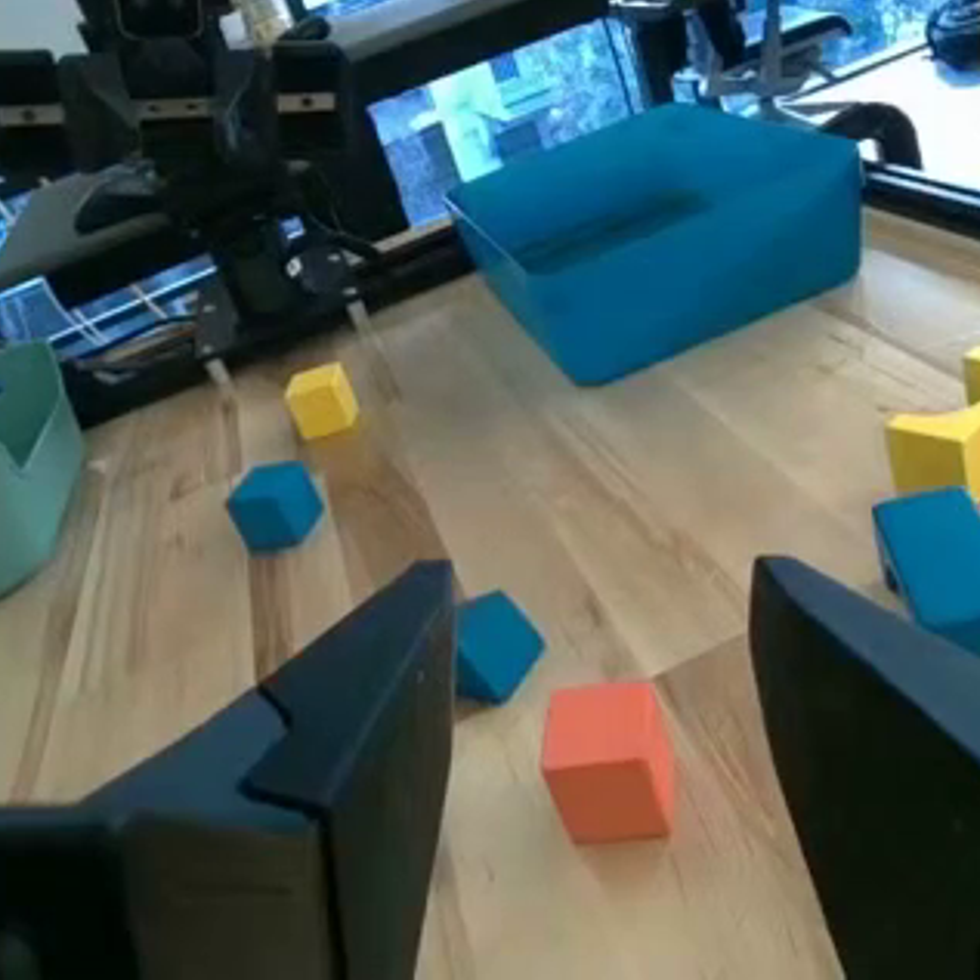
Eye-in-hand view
- Is the small blue cube located at (276, 502) to the left or right of the blue block located at (496, 635) in the image?
= left
- To get to the orange cube located at (607, 746) in this view, which way must the small blue cube located at (276, 502) slide, left or right?
= right
- Is the orange cube located at (607, 746) supposed to come closer to the camera or go farther from the camera to get to the small blue cube located at (276, 502)?
= farther
- Is the small blue cube located at (276, 502) narrow enough to fit in the gripper, which opens to 0.054m? Answer yes or no.
= Yes
- Up or down in the image: which way must the orange cube located at (607, 746) move to reach the small blue cube located at (276, 502)?
= up
